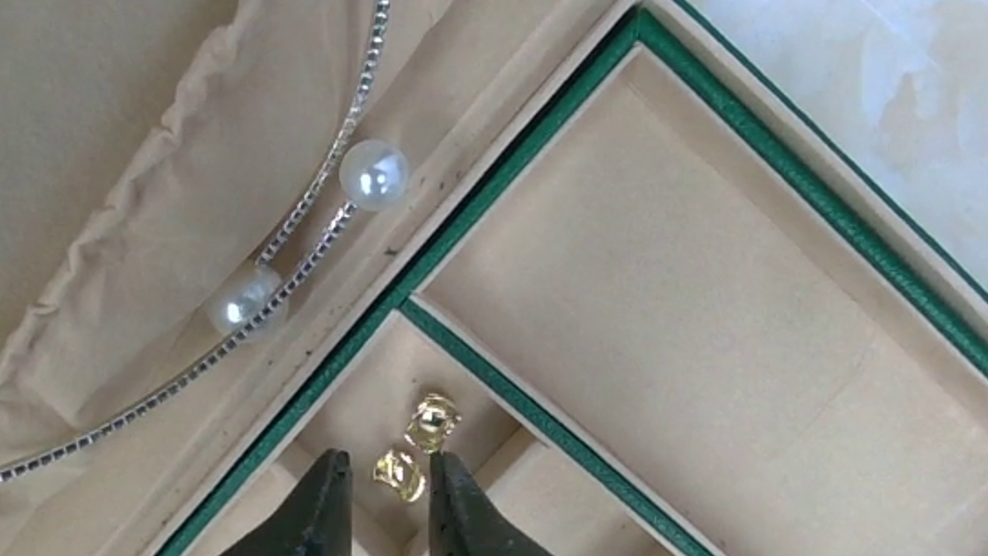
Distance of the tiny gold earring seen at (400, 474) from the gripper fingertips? Distance is 1.1in.
